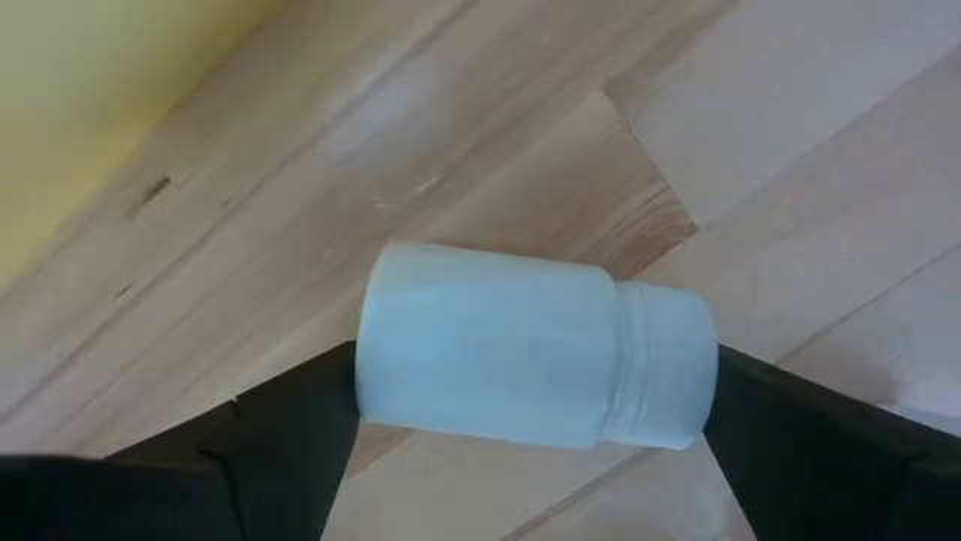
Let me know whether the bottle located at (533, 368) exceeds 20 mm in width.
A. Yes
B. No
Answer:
A
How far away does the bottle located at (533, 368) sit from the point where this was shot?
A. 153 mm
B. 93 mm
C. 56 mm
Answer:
B
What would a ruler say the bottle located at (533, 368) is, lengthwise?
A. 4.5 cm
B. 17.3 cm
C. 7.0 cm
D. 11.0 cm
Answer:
C
